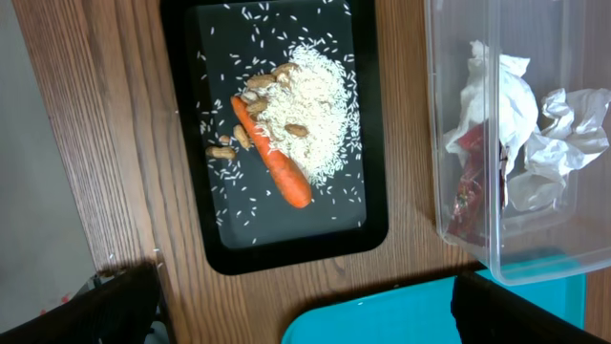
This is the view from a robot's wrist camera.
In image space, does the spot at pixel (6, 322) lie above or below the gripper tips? below
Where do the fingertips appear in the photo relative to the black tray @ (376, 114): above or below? below
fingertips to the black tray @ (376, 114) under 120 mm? no
